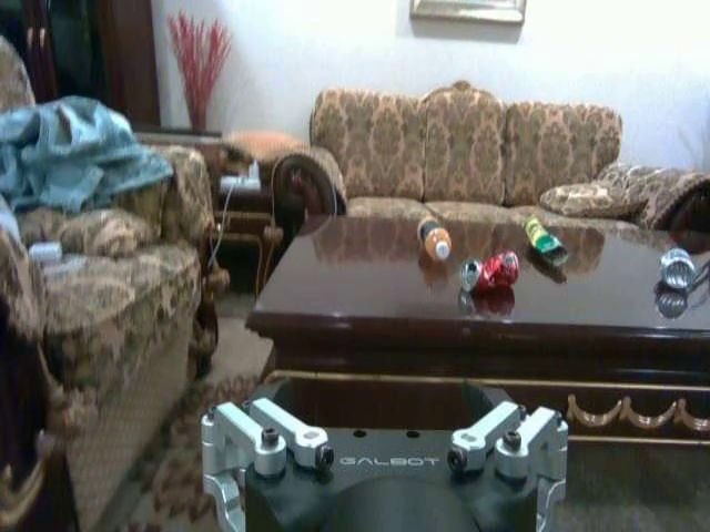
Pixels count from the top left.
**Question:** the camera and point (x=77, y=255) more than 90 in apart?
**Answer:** No.

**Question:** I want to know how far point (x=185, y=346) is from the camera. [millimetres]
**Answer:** 1214 mm.

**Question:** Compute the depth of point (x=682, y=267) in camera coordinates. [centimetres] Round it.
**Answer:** 79 cm.

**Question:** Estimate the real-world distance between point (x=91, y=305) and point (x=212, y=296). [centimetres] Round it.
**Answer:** 59 cm.

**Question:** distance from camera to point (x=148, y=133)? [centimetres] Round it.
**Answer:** 184 cm.

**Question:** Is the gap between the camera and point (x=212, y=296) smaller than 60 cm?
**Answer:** No.

